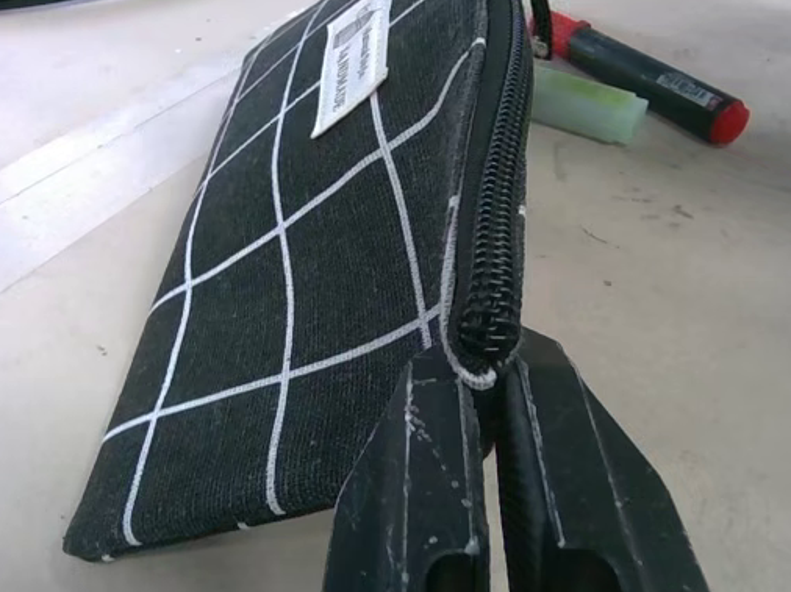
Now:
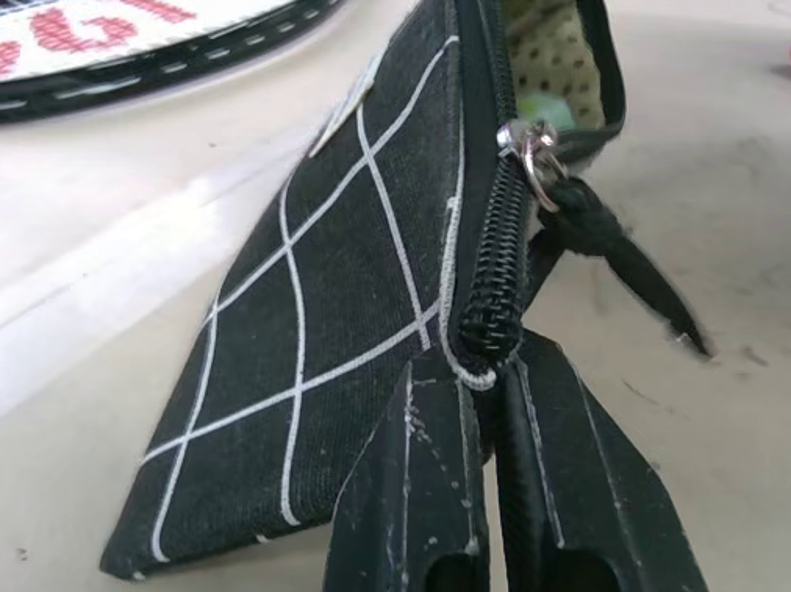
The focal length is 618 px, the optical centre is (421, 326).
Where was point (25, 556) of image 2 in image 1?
[104, 350]
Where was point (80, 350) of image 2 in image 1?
[111, 205]
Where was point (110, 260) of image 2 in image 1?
[121, 134]
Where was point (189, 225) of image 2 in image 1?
[191, 107]
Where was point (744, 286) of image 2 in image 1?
[677, 162]
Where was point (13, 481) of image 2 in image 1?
[77, 301]
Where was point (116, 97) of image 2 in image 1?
out of view
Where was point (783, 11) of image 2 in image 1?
out of view
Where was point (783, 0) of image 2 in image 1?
out of view
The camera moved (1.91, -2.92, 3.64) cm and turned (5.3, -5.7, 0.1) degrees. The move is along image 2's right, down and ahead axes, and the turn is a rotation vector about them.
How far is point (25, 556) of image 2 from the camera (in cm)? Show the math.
Same point in image 1: (104, 350)
Lens distortion: too large to triangulate
Depth ≈ 13.5 cm
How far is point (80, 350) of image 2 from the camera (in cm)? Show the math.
Same point in image 1: (111, 205)
Lens distortion: small
Without the rotation = (111, 205) rotated by (-5.3, 5.7, -0.1) degrees = (188, 268)
Parallax in x = 188 - 80 = 108 px
Pixels from centre = 188 - 421 = -233 px
Depth = (focal length * move right - pixels from centre * move ahead) / parallax = (618 * 1.91 - (-233) * 3.64) / 108 = (1180.38 - (-848.12)) / 108 = 2028.5 / 108 = 18.8 cm
